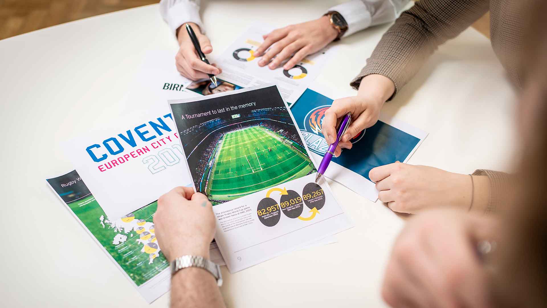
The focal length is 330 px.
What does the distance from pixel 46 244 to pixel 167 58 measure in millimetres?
548

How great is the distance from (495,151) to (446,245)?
0.52m

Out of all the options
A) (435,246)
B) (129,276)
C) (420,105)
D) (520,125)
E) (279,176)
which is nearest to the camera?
(520,125)

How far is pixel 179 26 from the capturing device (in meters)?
0.94

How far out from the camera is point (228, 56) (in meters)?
0.93

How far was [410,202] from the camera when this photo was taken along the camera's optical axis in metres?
0.62

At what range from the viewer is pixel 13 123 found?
753 mm

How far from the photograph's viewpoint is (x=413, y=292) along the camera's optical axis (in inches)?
12.9

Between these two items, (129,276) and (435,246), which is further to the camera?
(129,276)

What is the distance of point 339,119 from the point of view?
0.74 m

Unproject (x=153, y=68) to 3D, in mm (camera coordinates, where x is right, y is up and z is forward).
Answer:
(-319, 228, 886)

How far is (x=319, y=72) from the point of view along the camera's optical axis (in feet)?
2.97

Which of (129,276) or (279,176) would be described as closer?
(129,276)

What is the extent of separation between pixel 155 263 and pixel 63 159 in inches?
12.8

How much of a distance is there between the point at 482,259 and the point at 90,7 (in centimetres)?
241

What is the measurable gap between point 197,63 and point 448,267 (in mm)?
716

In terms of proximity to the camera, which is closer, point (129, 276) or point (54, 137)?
point (129, 276)

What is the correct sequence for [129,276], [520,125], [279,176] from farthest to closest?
[279,176]
[129,276]
[520,125]

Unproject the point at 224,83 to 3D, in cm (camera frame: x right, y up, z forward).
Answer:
(-12, 18, 86)

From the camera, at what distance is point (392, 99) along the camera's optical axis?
0.84 meters

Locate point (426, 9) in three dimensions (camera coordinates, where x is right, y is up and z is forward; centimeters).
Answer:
(41, 39, 90)

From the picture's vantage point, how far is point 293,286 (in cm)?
54

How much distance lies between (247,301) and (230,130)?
348mm
